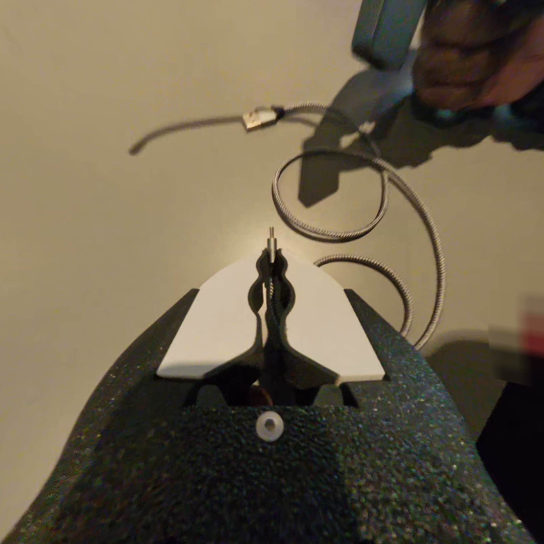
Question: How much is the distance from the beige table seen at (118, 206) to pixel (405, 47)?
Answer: About 188 millimeters.

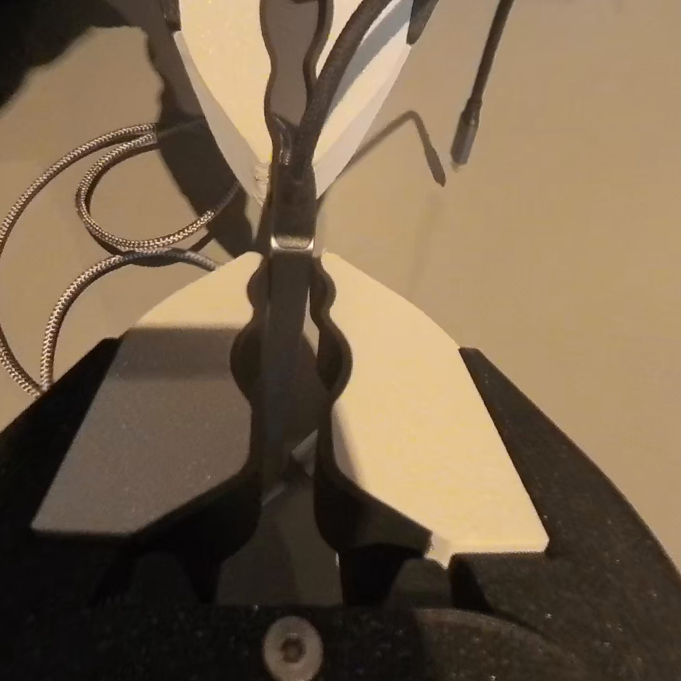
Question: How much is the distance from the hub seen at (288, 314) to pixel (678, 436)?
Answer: About 200 millimeters.

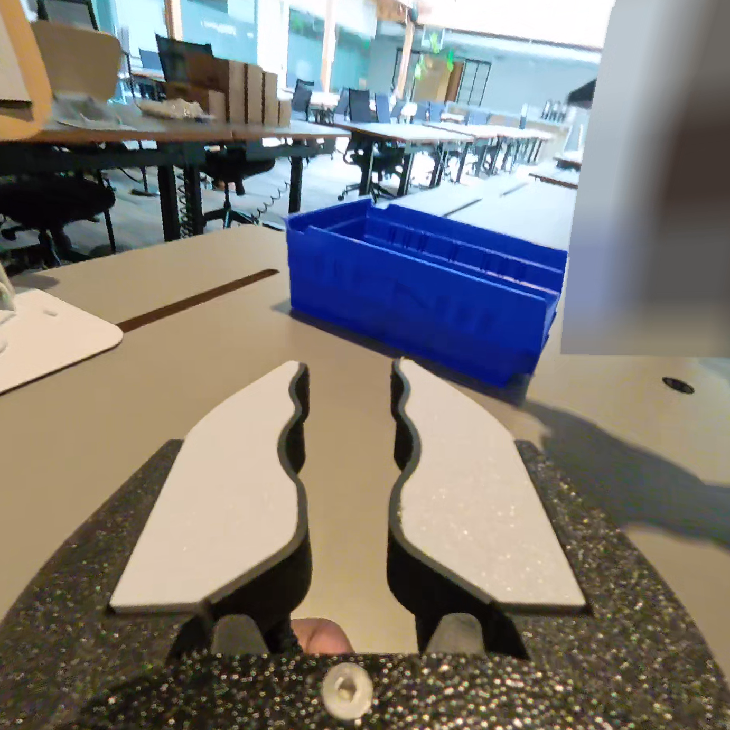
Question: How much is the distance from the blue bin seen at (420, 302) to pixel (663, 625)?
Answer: About 388 millimeters.

